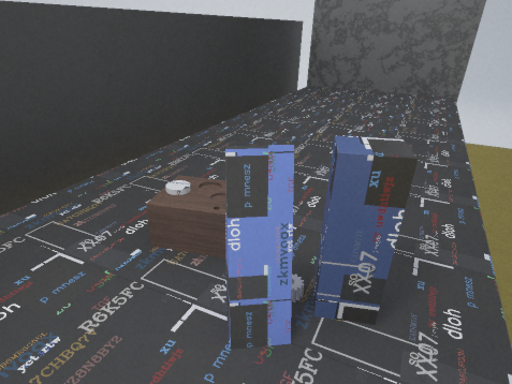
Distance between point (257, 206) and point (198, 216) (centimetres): 14.8 cm
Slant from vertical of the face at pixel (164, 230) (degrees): 0 deg
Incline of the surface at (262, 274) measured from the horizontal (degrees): 76 deg
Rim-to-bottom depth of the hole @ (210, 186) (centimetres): 0.5 cm
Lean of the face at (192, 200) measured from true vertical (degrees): 90 deg
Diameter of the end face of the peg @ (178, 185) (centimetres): 3.2 cm
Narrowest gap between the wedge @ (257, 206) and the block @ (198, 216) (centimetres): 9.2 cm
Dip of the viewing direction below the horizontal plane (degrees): 25 deg
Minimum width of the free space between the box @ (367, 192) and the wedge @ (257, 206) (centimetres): 3.1 cm
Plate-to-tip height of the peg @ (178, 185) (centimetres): 0.7 cm
